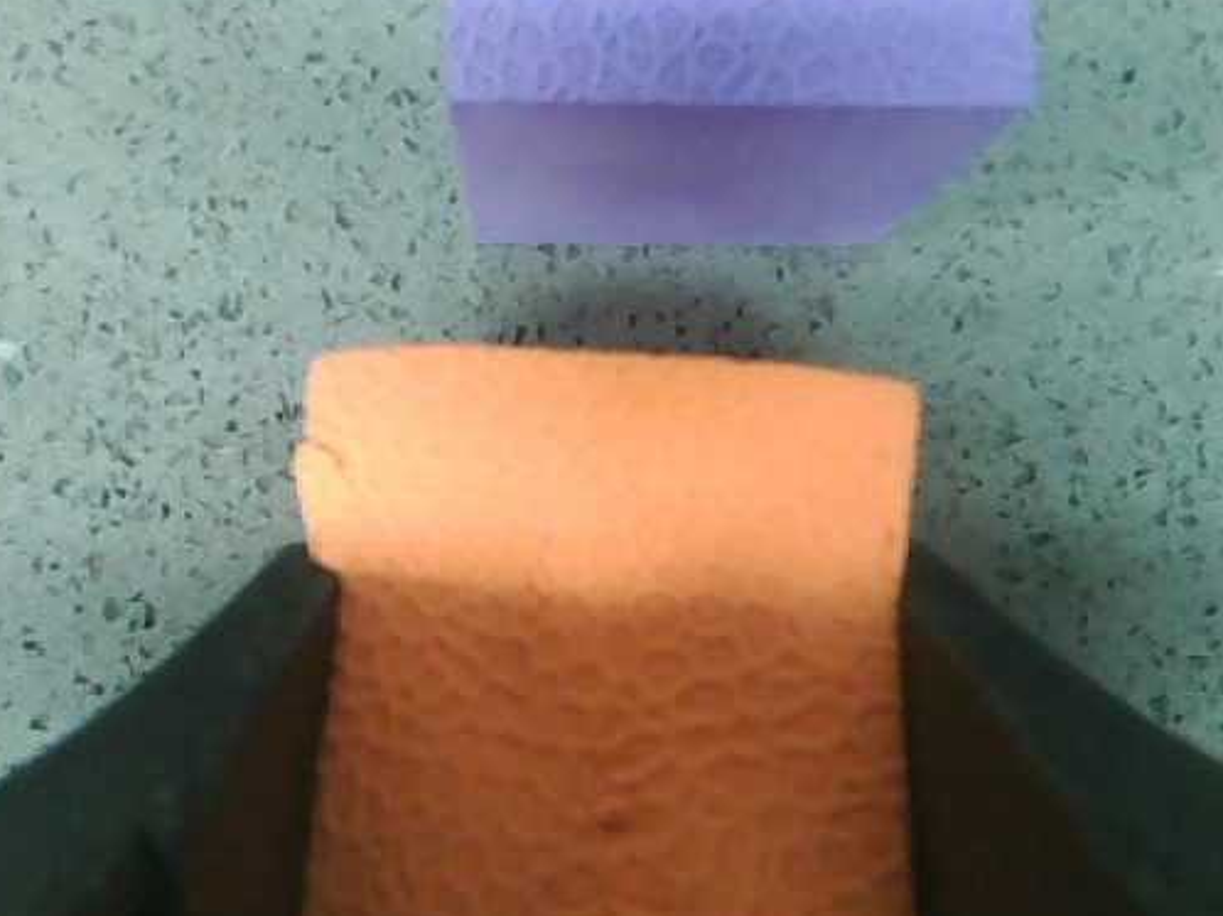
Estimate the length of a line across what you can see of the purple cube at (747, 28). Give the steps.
Actual span ≈ 5.9 cm
Endpoints: (448, 28), (1030, 28)
Span in the image = 1030 − 448 = 582 px
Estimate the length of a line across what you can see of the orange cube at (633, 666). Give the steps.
Actual span ≈ 4.8 cm
Endpoints: (335, 666), (900, 666)
Span in the image = 900 − 335 = 565 px
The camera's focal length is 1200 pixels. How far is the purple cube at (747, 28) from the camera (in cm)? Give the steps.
Depth = focal length × actual span / span in the image = 1200 × 5.9 / 582 = 12.2 cm
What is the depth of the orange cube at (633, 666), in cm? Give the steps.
Depth = focal length × actual span / span in the image = 1200 × 4.8 / 565 = 10.2 cm
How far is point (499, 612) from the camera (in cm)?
10.2
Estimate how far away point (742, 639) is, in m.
0.10
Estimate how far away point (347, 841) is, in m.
0.10
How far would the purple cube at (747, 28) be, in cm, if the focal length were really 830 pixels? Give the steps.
Depth = focal length × actual span / span in the image = 830 × 5.9 / 582 = 8.4 cm
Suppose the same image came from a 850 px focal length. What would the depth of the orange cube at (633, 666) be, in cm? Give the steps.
Depth = focal length × actual span / span in the image = 850 × 4.8 / 565 = 7.2 cm
